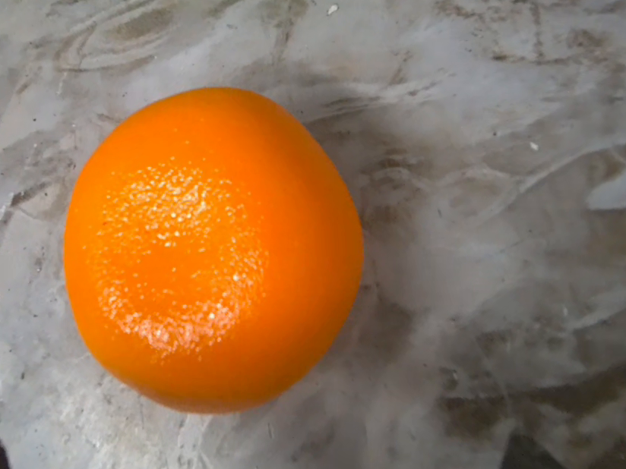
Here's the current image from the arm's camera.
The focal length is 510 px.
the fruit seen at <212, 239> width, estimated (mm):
72
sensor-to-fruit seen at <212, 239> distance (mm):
115
